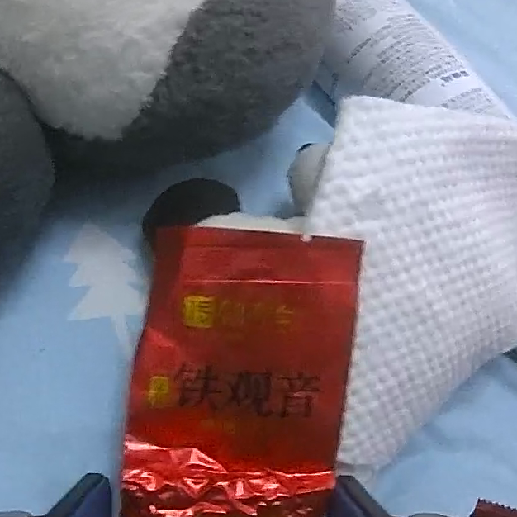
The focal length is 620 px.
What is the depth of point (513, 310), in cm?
18.1
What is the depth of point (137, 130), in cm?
16.1
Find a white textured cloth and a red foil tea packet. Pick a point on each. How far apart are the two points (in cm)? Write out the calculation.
White textured cloth: at (467, 220), depth ≈ 16.0 cm
Red foil tea packet: at (243, 361), depth ≈ 13.9 cm
Difference in the image plane ≈ 7.4 cm
Depth difference = 16.0 − 13.9 = 2.1 cm
Distance = √(difference in the image plane² + depth difference²) = √(7.4² + 2.1²) = 7.7 cm
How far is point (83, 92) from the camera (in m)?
0.146
